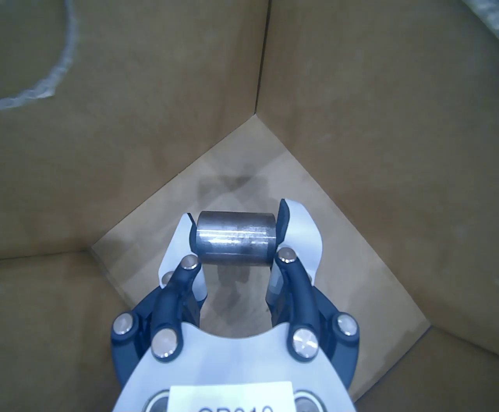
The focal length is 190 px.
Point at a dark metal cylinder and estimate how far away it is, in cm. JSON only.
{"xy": [235, 237], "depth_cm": 11.2}
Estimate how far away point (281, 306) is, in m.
0.079
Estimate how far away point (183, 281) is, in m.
0.080
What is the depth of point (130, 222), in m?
0.212
